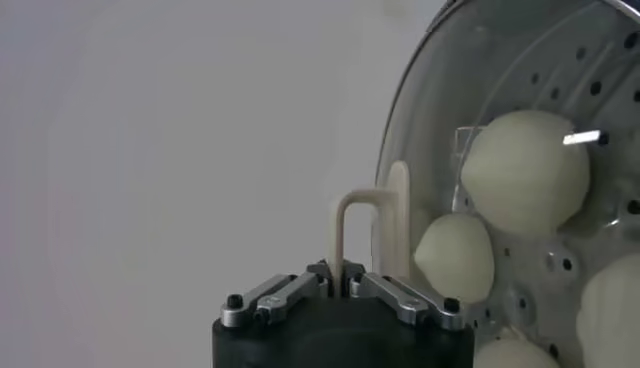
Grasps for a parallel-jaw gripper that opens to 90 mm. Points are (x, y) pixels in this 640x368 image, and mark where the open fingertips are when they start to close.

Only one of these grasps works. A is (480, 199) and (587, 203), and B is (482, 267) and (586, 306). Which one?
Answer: A

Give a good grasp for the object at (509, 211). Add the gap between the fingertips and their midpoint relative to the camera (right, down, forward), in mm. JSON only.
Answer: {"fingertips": [[493, 233], [544, 106]], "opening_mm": 88, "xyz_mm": [122, -6, 205]}

